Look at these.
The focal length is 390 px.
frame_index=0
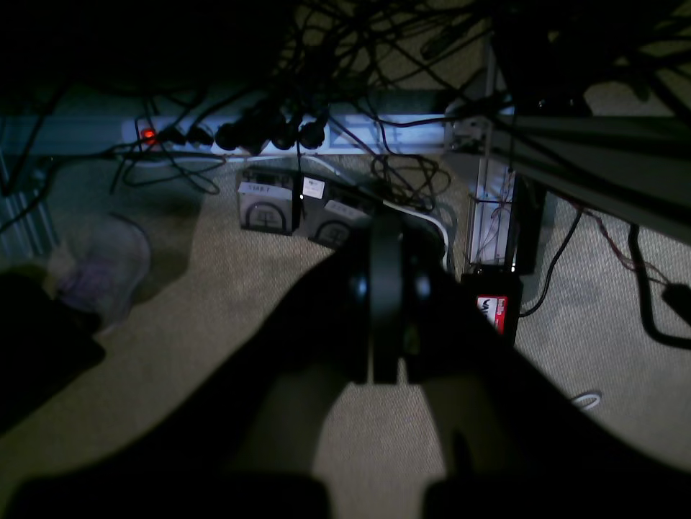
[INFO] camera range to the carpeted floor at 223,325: 0.821 m
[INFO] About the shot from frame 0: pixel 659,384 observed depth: 0.763 m
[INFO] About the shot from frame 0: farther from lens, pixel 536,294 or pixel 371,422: Pixel 371,422
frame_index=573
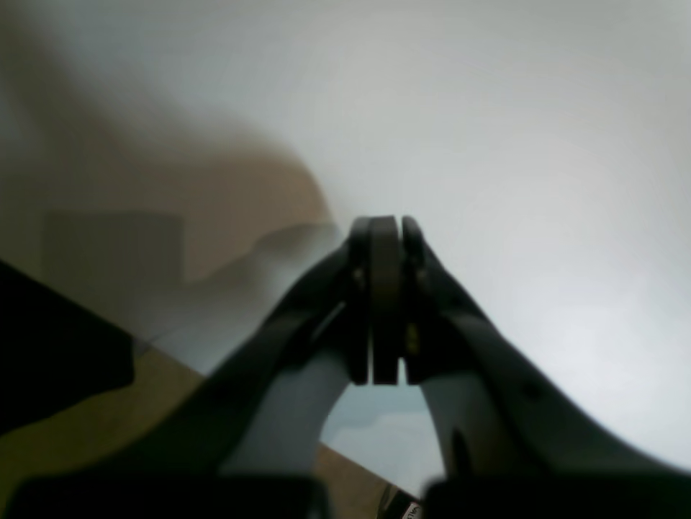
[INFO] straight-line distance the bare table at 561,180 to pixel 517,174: 0.017 m
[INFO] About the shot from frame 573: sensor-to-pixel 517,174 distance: 0.142 m
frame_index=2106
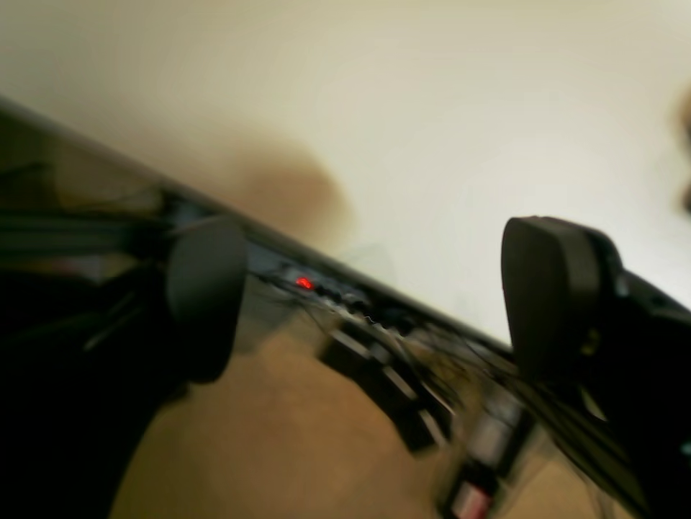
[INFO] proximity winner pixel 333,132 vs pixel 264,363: Pixel 333,132
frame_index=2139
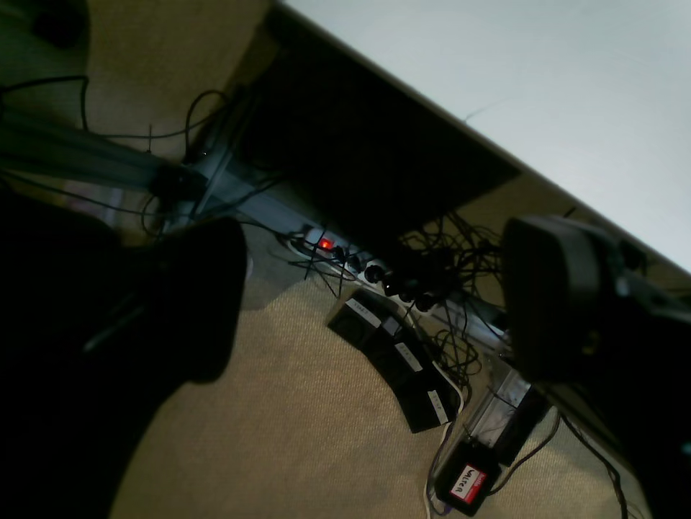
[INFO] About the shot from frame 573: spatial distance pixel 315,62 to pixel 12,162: 0.124 m
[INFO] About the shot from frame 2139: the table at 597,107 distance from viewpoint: 0.153 m
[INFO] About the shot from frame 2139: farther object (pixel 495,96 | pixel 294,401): Pixel 294,401
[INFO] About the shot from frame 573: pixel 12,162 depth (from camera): 0.163 m
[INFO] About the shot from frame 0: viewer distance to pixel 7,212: 0.738 m
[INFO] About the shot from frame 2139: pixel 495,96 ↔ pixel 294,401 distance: 0.936 m
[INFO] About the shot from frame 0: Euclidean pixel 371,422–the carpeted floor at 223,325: 0.388 m
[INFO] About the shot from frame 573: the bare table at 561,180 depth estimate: 0.141 m
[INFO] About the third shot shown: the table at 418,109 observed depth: 0.182 m
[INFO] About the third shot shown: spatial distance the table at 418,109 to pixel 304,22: 0.066 m
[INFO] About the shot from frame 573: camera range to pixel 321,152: 0.151 m
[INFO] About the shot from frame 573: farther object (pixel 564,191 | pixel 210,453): Pixel 564,191
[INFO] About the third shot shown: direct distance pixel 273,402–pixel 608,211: 0.953 m
